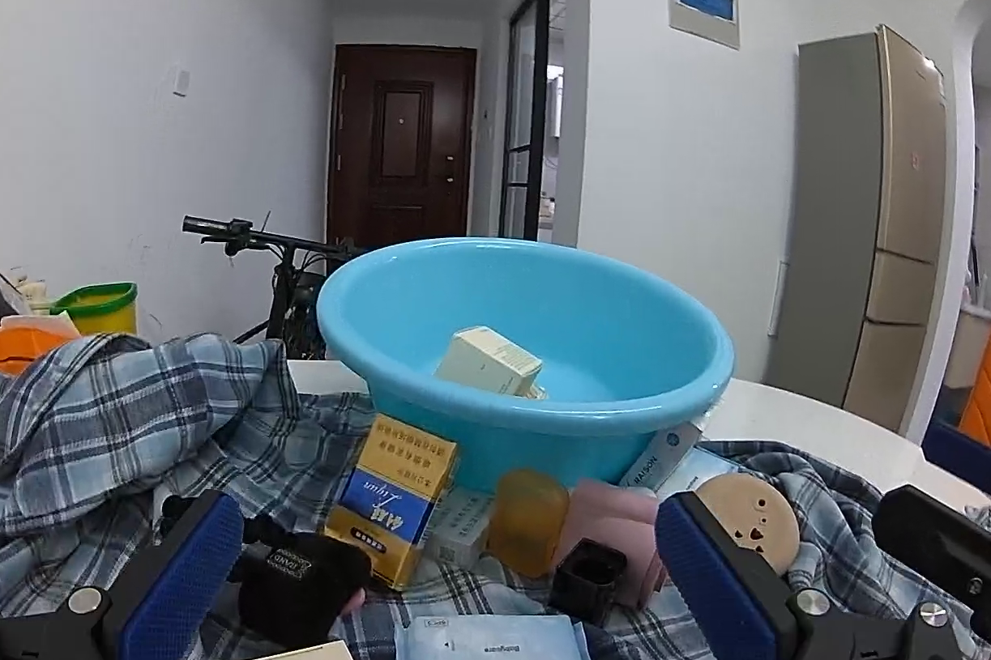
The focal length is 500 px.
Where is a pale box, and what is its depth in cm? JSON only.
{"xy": [488, 363], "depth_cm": 32.9}
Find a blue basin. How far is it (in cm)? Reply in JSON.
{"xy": [524, 403], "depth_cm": 23.4}
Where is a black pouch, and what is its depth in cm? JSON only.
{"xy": [297, 577], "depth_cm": 20.5}
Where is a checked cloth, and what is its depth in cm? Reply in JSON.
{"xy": [70, 452], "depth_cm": 19.3}
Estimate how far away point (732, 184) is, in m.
1.588
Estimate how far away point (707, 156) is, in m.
1.552
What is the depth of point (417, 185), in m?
4.101
